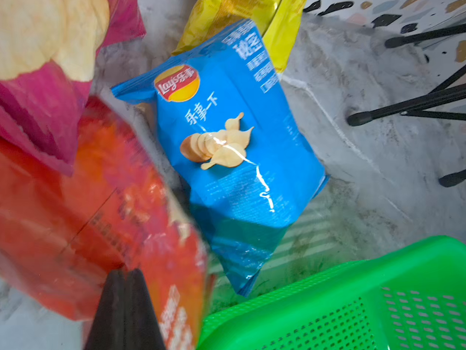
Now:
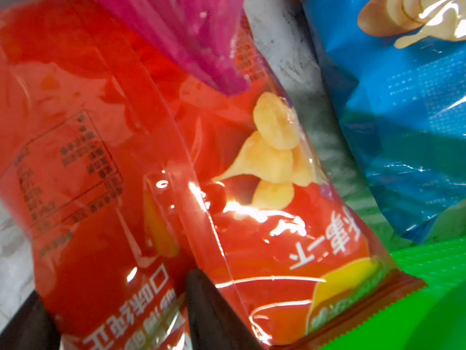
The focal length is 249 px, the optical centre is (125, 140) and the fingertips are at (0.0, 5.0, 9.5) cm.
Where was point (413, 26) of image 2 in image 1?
[206, 158]
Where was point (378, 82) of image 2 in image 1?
[201, 187]
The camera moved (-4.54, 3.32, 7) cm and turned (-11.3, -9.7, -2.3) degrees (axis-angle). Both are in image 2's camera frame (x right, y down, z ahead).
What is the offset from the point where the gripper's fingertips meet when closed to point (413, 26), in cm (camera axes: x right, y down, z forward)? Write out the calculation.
In image 1: (206, 158)
Lens distortion: small
Without the rotation = (206, 158) rotated by (11.3, 9.7, 2.3) degrees = (257, 113)
Parallax in x = 257 - 413 = -156 px
Pixels from centre = 257 - 125 = 132 px
Depth = (focal length * move right - pixels from centre * move ahead) / parallax = (249 * (-4.54) - 132 * 7) / (-156) = (-1130.46 - 924) / (-156) = -2054.46 / (-156) = 13.2 cm
Right of the camera: about 15.3 cm
Down from the camera: about -5.6 cm
Offset = (right, down, depth) - fingertips = (15.3, -5.6, 13.2) - (0.0, 5.0, 9.5) = (15.3, -10.6, 3.7) cm
Between the fingers? no
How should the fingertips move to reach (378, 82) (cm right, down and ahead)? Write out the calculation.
In image 1: (201, 187)
Lens distortion: small
Without the rotation = (201, 187) rotated by (11.3, 9.7, 2.3) degrees = (247, 143)
Parallax in x = 247 - 378 = -131 px
Pixels from centre = 247 - 125 = 122 px
Depth = (focal length * move right - pixels from centre * move ahead) / parallax = (249 * (-4.54) - 122 * 7) / (-131) = (-1130.46 - 854) / (-131) = -1984.46 / (-131) = 15.1 cm
Right of the camera: about 15.4 cm
Down from the camera: about -3.3 cm
Offset = (right, down, depth) - fingertips = (15.4, -3.3, 15.1) - (0.0, 5.0, 9.5) = (15.4, -8.3, 5.6) cm
Between the fingers? no
